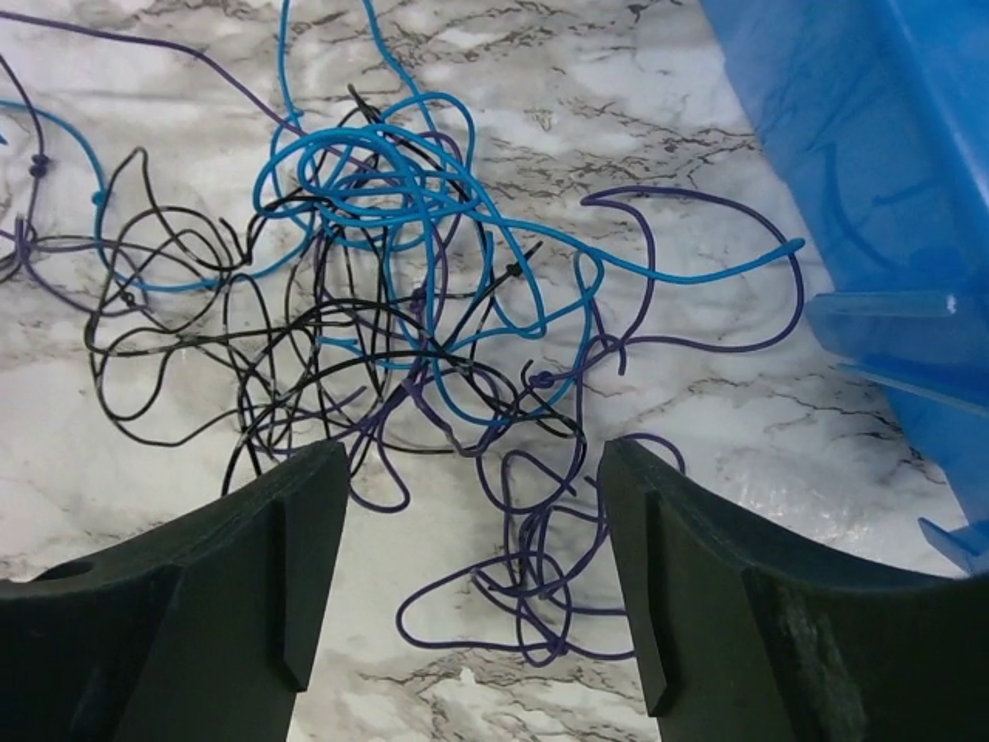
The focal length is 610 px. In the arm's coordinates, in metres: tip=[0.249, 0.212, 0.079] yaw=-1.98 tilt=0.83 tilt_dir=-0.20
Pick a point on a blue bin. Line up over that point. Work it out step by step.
Blue bin: at (863, 93)
Going straight down, the gripper lands at: (522, 418)
Offset right in the image ≈ 0.077 m
Offset up in the image ≈ 0.069 m
Image right, in the arm's axes = (cos(yaw), sin(yaw)) = (cos(-1.98), sin(-1.98)) = (-0.398, -0.917)
Image up, in the arm's axes = (-sin(yaw), cos(yaw)) = (0.917, -0.398)
Move = offset right × image right + offset up × image up = 0.077 × (-0.398, -0.917) + 0.069 × (0.917, -0.398) = (0.033, -0.098) m
Target = tip + move = (0.249, 0.212) + (0.033, -0.098) = (0.282, 0.114) m
Distance to move = √(0.033² + (-0.098)²) = 0.103 m
Already lined up (within 0.02 m)? 0.103 ≥ 0.02, so no
